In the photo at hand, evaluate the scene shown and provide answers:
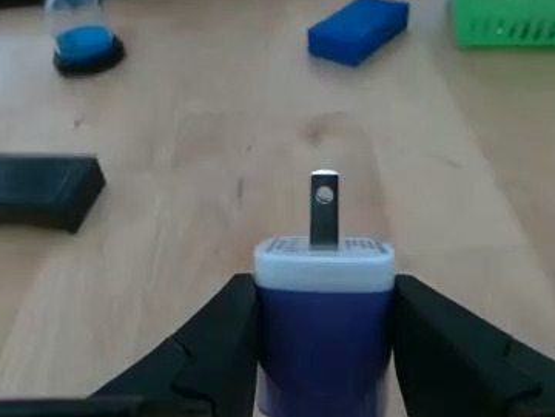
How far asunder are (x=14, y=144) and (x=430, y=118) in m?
0.219

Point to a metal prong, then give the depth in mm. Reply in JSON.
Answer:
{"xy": [324, 213], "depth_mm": 104}

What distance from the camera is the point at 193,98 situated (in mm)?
285

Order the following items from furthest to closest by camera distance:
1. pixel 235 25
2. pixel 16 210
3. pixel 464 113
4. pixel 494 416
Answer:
pixel 235 25 > pixel 464 113 > pixel 16 210 > pixel 494 416

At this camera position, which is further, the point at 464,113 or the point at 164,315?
the point at 464,113

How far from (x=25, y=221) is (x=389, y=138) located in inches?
6.57

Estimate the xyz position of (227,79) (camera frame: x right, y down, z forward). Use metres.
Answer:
(-0.030, -0.076, 0.296)

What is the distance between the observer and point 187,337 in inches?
2.98

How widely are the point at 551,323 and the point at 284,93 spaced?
17.7 cm

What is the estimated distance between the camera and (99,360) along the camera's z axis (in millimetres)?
164

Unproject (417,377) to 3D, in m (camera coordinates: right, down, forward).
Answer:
(0.025, 0.030, 0.088)

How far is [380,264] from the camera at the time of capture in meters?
0.092

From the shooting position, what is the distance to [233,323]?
8.1 centimetres

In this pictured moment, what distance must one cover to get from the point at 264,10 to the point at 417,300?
322 mm

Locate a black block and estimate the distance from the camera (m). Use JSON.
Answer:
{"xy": [19, 189], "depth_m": 0.213}

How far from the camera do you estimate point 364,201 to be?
8.14 inches

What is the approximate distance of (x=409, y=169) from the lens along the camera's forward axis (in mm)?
219

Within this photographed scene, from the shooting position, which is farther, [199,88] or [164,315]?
[199,88]

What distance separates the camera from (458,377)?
7.3 cm
